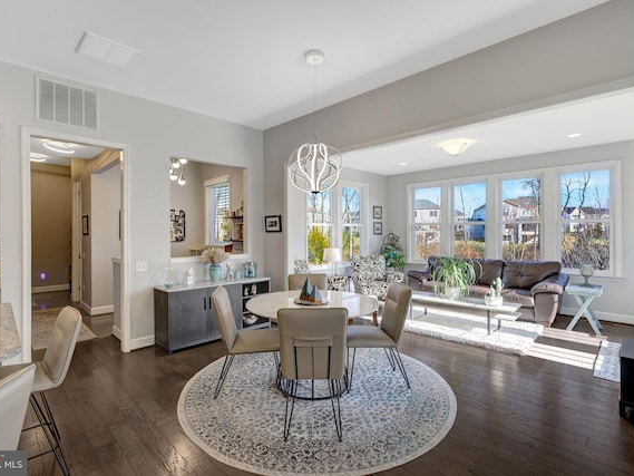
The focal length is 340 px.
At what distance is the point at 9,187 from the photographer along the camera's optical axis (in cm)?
310

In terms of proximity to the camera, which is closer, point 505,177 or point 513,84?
point 513,84

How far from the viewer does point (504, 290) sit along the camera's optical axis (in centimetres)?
551

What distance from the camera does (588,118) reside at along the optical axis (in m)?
4.31

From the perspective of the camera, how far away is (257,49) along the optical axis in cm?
298

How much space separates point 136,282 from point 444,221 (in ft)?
19.8

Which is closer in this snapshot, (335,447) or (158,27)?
(335,447)

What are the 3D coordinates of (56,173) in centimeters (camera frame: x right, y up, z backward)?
(-587, 145, -743)

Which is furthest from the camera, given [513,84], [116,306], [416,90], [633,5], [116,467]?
[116,306]

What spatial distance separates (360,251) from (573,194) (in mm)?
3899

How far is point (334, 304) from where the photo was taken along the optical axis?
2.98 meters

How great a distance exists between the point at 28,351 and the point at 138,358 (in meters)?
1.00

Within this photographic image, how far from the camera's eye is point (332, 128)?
4.34 metres

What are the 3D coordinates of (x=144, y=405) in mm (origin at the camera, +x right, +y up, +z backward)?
(-1387, -1339, -2671)

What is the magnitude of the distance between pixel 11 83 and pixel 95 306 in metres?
3.69

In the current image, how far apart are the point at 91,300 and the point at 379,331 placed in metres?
5.02

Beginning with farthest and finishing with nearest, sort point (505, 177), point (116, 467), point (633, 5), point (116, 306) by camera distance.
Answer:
point (505, 177) → point (116, 306) → point (633, 5) → point (116, 467)

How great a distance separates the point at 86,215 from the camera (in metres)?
5.91

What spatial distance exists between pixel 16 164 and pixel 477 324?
5.79m

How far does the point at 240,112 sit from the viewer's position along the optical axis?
4.51m

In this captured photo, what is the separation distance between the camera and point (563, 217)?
5978mm

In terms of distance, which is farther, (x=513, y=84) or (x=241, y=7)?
(x=513, y=84)

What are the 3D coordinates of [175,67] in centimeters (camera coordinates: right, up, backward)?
(-139, 166, -326)
